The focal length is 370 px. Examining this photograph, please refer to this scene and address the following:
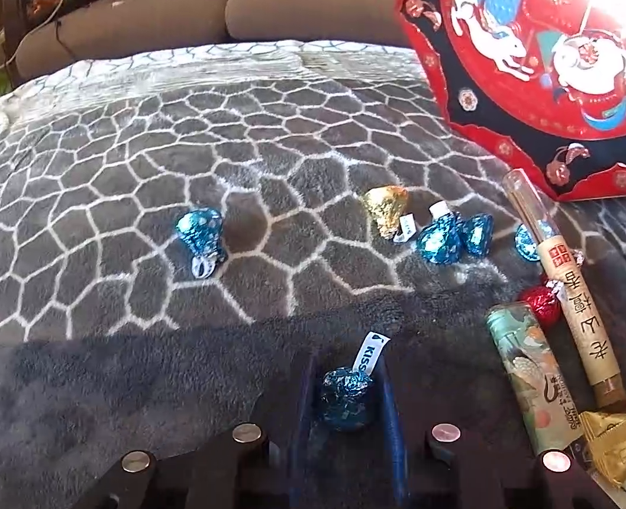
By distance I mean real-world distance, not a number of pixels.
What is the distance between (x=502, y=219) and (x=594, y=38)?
127 millimetres

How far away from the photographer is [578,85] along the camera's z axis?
6.10 inches

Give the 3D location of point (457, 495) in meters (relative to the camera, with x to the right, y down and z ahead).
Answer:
(0.026, 0.045, 0.054)

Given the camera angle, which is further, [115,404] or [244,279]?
[244,279]

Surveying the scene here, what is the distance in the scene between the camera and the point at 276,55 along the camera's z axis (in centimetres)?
34.2

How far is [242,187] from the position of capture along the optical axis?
192 millimetres

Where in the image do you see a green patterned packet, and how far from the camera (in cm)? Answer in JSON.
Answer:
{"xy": [533, 377], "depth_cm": 11.5}

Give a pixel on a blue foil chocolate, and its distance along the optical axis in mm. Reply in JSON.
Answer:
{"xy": [347, 408], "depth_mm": 102}

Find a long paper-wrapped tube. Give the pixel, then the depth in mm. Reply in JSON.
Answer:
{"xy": [574, 294], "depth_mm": 130}

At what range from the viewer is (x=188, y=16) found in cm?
69.7

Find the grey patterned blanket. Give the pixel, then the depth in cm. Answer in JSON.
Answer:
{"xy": [110, 158], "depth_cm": 21.2}

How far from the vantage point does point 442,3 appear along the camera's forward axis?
20.6cm

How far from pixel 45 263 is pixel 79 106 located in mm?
204

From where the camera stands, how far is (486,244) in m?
0.163

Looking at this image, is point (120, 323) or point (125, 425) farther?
point (120, 323)

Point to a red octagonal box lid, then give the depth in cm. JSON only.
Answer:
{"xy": [583, 45], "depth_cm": 13.9}

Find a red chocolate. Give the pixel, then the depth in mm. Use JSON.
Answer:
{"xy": [542, 303], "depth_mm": 139}

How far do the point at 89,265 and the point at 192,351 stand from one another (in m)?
0.074

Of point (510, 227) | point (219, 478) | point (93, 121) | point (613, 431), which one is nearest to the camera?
point (219, 478)

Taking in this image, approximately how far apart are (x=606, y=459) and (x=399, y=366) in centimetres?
9.9

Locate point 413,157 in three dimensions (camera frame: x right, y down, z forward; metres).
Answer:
(0.063, -0.063, 0.222)

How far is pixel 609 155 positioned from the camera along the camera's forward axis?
15.6 centimetres

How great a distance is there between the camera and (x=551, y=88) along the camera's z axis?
172 millimetres
